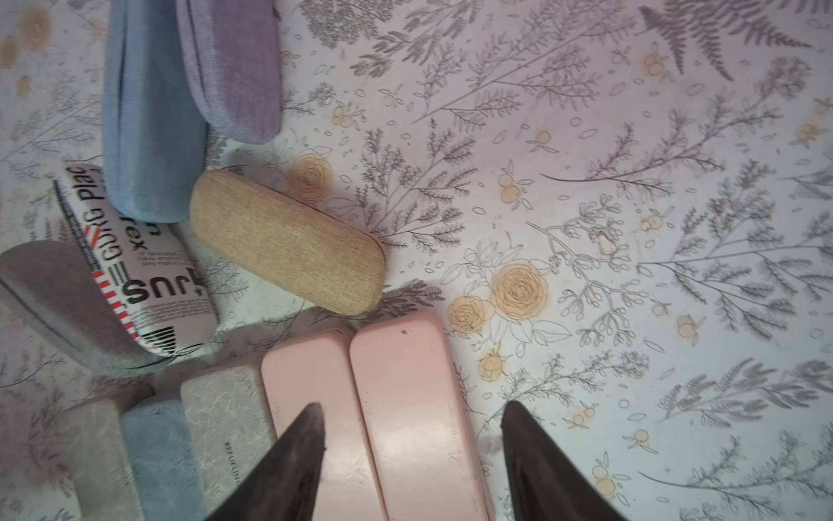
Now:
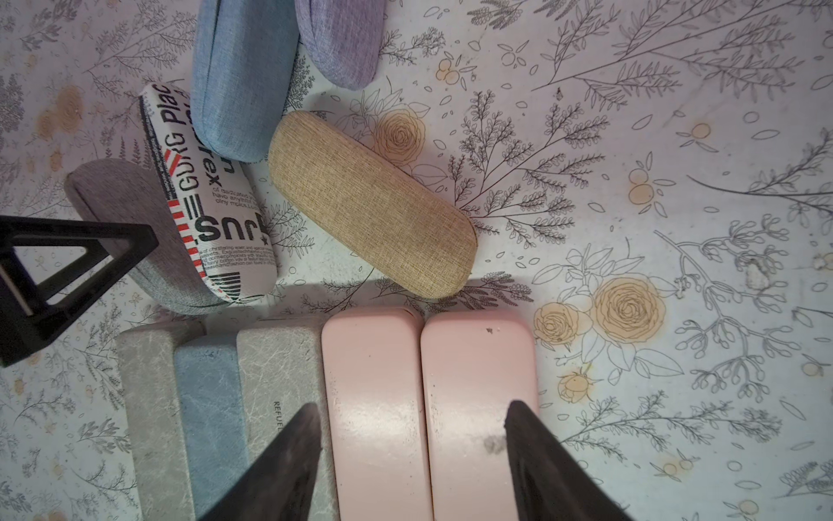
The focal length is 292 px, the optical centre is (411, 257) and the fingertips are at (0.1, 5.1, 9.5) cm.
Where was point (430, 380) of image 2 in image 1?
[362, 389]
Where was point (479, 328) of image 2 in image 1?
[395, 331]
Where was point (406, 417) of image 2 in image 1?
[348, 427]
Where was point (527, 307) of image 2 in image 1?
[441, 305]
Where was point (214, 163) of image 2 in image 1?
[138, 229]
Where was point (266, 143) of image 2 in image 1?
[186, 203]
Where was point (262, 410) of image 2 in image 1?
[213, 454]
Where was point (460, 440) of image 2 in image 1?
[402, 440]
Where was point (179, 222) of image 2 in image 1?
[106, 290]
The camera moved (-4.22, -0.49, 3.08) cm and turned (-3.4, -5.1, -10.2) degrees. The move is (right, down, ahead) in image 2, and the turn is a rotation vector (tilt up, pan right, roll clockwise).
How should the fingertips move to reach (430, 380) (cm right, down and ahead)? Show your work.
Match in image 1: (362, 389)
Lens distortion: small
With the camera's turn undone = (362, 389) rotated by (3.4, 5.1, 10.2) degrees = (369, 359)
Disparity in x = 369 - 430 = -61 px
Pixels from centre = 369 - 411 = -42 px
Depth = (focal length * move right - pixels from centre * move ahead) / disparity = (292 * (-4.22) - (-42) * 3.08) / (-61) = (-1232.24 - (-129.36)) / (-61) = -1102.88 / (-61) = 18.1 cm
Right of the camera: about 1.1 cm
Down from the camera: about 7.1 cm
From the fingertips = (right, down, depth) - fingertips = (1.1, 7.1, 18.1) - (0.1, 5.1, 9.5) = (1.0, 2.0, 8.6) cm
Is that point where the fingertips would close? no
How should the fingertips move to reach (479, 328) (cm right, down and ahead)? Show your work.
Match in image 1: (395, 331)
Lens distortion: small
With the camera's turn undone = (395, 331) rotated by (3.4, 5.1, 10.2) degrees = (410, 311)
Disparity in x = 410 - 479 = -69 px
Pixels from centre = 410 - 411 = -1 px
Depth = (focal length * move right - pixels from centre * move ahead) / disparity = (292 * (-4.22) - (-1) * 3.08) / (-69) = (-1232.24 - (-3.08)) / (-69) = -1229.16 / (-69) = 17.8 cm
Right of the camera: about 4.1 cm
Down from the camera: about 4.0 cm
From the fingertips = (right, down, depth) - fingertips = (4.1, 4.0, 17.8) - (0.1, 5.1, 9.5) = (4.0, -1.1, 8.3) cm
Is that point where the fingertips would close? no
